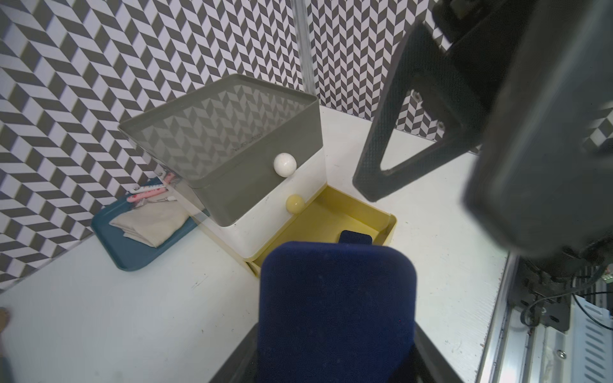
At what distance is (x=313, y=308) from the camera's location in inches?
3.01

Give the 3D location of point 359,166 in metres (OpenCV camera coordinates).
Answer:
(0.018, -0.019, 0.111)

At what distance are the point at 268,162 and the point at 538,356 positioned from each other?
0.428 meters

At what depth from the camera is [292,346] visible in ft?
0.246

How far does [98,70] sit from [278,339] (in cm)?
59.0

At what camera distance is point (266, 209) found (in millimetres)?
309

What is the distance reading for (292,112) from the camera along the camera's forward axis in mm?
312

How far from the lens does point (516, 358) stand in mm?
285

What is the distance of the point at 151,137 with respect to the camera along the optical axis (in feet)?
0.923

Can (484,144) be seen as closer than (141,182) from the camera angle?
Yes

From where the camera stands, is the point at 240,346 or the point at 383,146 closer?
the point at 240,346

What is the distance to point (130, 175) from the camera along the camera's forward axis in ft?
1.642

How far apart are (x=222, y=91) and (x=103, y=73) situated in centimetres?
24.7

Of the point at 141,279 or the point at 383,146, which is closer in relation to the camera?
the point at 383,146

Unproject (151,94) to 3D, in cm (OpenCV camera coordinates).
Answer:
(-38.7, -23.1, 47.6)

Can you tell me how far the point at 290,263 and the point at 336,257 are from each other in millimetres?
17

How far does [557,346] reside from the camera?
0.941ft
